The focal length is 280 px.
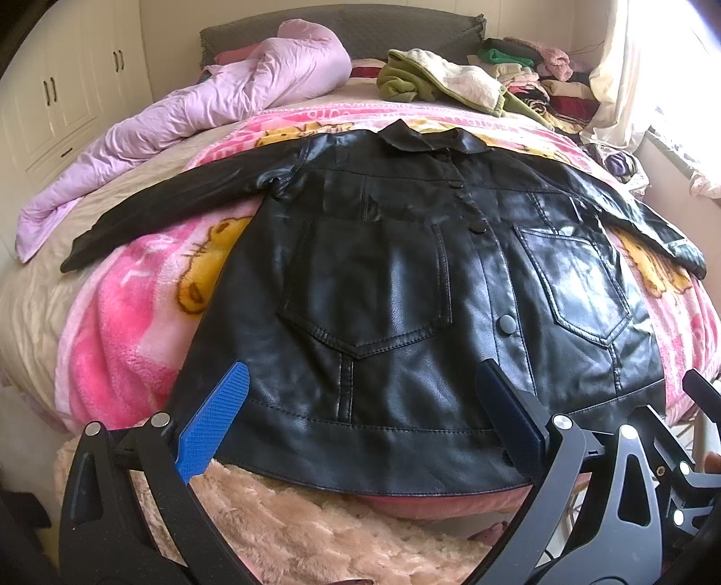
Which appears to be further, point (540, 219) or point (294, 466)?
point (540, 219)

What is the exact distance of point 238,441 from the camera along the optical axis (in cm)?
12.9

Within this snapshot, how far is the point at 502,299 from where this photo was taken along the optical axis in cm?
20.5

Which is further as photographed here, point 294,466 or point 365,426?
point 365,426

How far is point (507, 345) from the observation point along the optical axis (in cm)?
18.2

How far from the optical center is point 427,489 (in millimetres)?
124

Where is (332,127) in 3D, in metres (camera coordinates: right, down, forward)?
(-0.059, -0.346, 0.532)

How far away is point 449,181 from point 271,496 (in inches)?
15.10

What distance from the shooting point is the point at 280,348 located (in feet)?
0.59

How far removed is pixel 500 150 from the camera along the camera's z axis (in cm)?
42.7

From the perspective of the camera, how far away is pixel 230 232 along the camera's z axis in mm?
288

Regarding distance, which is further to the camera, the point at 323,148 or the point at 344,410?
the point at 323,148

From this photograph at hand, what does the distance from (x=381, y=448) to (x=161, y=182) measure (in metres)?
0.48

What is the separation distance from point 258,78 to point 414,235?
0.86m

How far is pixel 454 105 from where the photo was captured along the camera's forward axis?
807 millimetres

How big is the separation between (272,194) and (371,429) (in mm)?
278

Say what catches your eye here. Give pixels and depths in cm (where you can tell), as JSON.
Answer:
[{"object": "fluffy beige throw", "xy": [316, 536]}, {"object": "black leather jacket", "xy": [406, 279], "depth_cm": 21.5}, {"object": "lilac quilt", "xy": [189, 113], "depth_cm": 58.4}, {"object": "pink cartoon blanket", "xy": [122, 324], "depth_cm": 18.8}]

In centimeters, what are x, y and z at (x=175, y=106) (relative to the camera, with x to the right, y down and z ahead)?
(-53.7, -52.5, 54.8)
